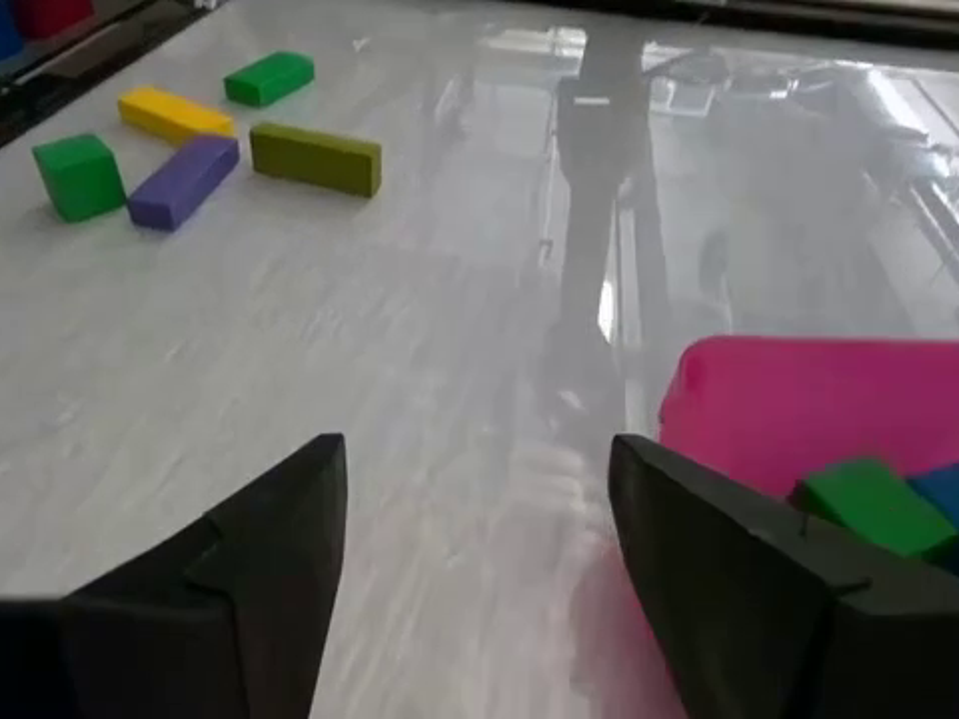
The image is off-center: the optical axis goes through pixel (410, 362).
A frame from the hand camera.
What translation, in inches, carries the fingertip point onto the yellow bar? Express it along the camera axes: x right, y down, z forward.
(-6.1, -6.5, 11.0)
